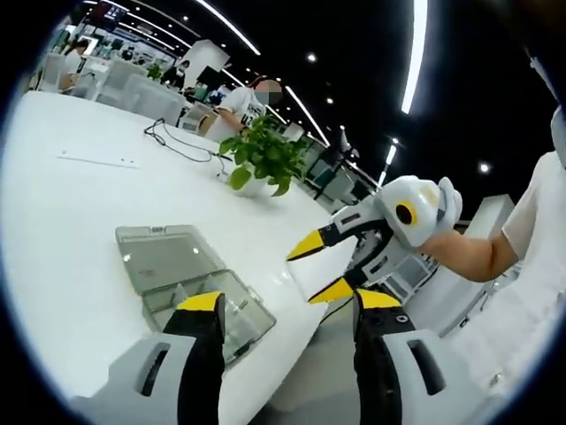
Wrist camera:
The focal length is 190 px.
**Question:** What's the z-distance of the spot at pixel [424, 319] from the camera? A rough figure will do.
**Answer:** 1.5 m

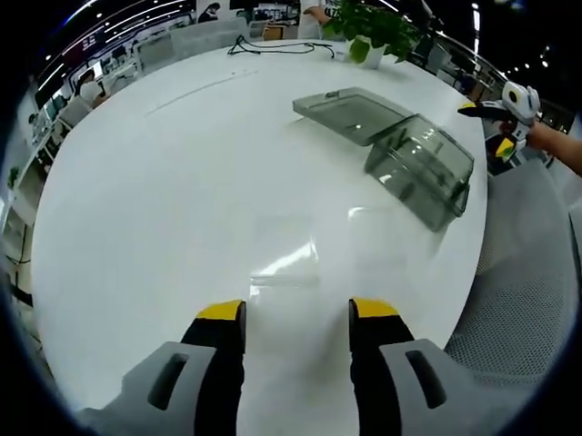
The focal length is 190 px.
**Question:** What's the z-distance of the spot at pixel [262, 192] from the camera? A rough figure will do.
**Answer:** 0.2 m

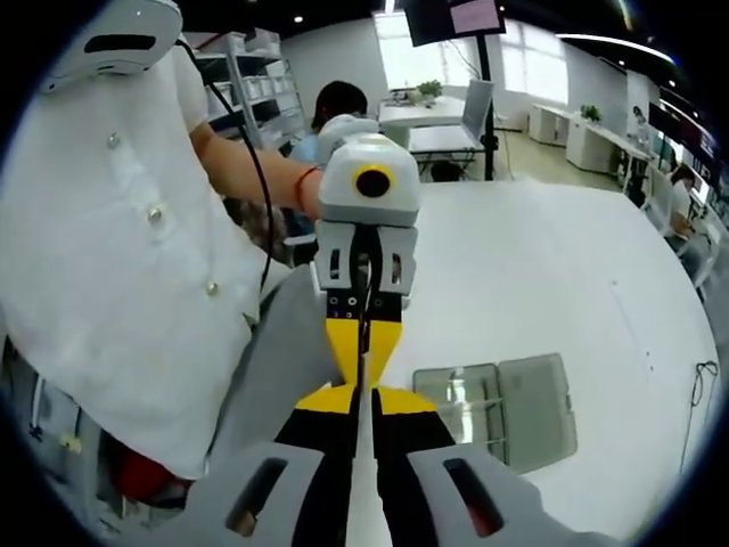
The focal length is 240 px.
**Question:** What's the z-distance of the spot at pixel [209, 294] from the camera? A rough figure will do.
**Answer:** 0.2 m

